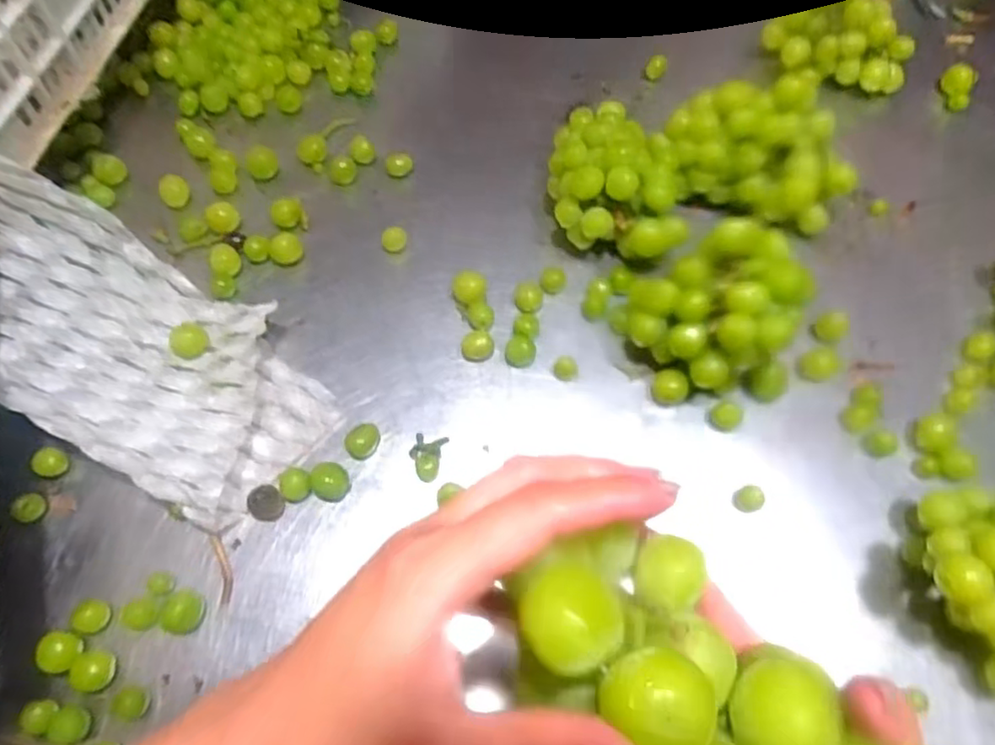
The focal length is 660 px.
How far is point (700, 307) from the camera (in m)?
0.46
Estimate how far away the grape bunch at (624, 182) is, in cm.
57.8
